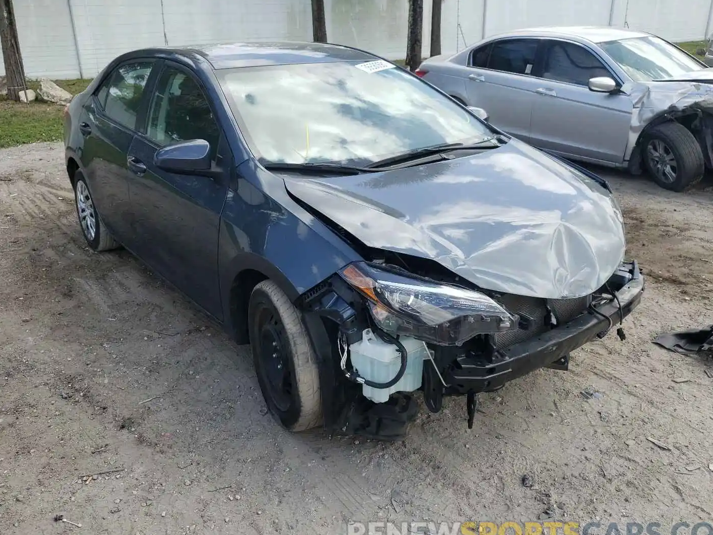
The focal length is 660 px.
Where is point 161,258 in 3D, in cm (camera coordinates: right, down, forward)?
(-125, -6, 424)

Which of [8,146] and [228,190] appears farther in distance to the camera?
[8,146]

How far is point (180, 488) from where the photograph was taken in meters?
2.95

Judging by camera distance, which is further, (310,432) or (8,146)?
(8,146)

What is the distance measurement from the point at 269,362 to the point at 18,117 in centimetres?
1081

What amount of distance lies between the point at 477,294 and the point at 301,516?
3.87 ft

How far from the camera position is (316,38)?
17147 mm

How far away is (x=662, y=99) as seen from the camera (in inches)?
266

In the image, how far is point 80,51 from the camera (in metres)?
17.1

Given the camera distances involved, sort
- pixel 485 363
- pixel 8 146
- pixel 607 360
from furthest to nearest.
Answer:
pixel 8 146, pixel 607 360, pixel 485 363

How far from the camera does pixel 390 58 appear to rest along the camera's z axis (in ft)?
71.7

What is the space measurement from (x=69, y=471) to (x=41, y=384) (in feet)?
2.95

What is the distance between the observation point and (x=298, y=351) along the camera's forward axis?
2950mm

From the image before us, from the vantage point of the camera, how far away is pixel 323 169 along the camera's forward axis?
3.37 meters

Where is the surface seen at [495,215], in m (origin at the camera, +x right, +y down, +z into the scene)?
(0.65, -0.24, 3.09)

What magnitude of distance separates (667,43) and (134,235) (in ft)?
22.2

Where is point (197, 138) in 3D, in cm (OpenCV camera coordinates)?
(-88, -71, 366)

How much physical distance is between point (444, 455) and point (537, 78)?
19.2 feet

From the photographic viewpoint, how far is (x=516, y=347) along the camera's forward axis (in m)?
2.83

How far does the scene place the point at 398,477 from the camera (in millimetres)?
2986

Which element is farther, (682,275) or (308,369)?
(682,275)

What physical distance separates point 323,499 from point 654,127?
18.8 feet

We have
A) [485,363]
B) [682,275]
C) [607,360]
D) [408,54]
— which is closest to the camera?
[485,363]
